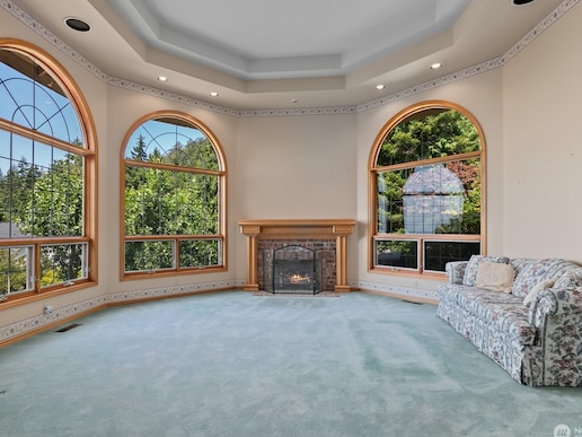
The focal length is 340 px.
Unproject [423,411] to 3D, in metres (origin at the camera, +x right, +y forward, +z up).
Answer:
(0.82, 2.18, -1.20)

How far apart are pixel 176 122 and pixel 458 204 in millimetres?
4698

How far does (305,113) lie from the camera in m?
6.31

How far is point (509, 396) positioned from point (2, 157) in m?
4.87

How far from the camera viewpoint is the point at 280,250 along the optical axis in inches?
246

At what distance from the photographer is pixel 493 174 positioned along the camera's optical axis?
15.4 ft

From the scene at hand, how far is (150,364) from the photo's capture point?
9.29ft

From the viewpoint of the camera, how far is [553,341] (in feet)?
8.50

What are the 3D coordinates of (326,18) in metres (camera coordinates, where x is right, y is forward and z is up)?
(0.45, 4.32, 2.56)

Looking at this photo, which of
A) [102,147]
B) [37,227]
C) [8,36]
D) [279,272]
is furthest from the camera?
[279,272]

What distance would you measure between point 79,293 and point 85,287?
0.10 metres

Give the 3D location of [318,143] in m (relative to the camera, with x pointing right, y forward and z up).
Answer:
(0.50, 6.29, 1.38)

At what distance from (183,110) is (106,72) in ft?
4.17

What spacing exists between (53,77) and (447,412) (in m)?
5.11

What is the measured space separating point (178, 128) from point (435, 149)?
4.22 m

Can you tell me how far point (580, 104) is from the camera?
3358 mm

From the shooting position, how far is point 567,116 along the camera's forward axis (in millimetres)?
3527

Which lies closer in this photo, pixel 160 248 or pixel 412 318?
pixel 412 318

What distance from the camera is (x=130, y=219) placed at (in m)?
5.13

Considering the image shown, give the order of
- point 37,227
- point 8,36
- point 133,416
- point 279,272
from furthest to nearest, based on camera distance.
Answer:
point 279,272 > point 37,227 > point 8,36 > point 133,416

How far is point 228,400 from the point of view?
89.2 inches

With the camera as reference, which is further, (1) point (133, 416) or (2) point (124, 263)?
(2) point (124, 263)

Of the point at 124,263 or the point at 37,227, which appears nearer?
the point at 37,227
